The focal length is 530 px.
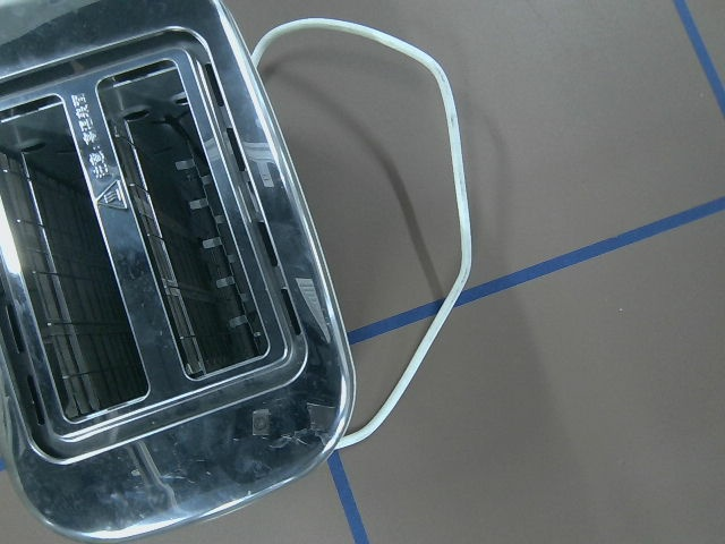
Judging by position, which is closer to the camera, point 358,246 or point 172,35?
point 172,35

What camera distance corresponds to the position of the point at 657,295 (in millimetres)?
418

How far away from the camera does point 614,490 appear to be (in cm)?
40.1

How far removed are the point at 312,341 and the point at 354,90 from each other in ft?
0.881

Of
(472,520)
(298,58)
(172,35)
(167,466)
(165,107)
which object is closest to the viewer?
(167,466)

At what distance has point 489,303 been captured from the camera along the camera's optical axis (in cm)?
41.3

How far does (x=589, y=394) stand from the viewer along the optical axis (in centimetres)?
40.8

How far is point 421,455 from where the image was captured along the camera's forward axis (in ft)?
1.309

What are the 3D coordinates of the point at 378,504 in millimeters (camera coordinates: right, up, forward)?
(12, -173, 394)

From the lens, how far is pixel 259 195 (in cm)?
23.2

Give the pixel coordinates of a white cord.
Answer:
(458, 170)

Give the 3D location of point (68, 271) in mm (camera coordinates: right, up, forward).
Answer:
(-149, 1, 265)

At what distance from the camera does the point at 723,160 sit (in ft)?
1.416

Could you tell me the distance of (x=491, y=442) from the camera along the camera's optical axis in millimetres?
402

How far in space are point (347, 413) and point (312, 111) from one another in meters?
0.277

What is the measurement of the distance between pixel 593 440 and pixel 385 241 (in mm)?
221

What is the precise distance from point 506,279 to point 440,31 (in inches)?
8.34

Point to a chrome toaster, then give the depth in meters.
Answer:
[160, 285], 0.226 meters

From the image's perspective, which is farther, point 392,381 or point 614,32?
point 614,32
